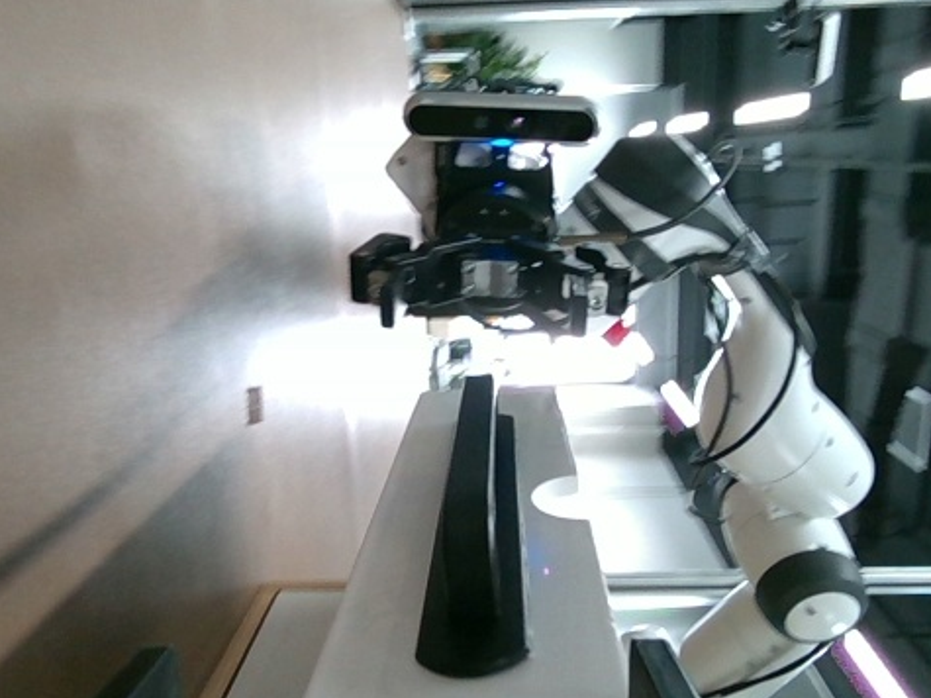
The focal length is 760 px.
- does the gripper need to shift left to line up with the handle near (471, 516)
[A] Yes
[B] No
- [B]
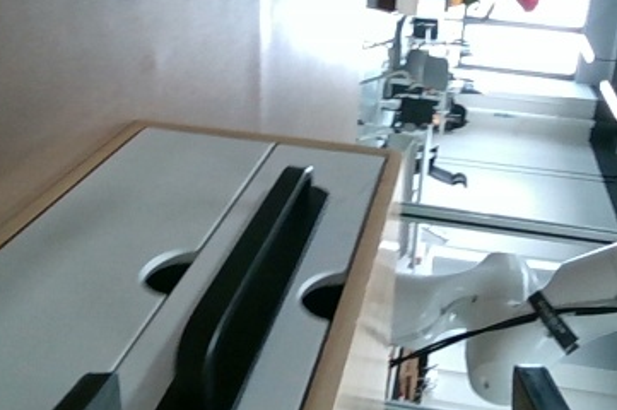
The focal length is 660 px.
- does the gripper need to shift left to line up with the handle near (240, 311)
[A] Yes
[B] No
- [A]
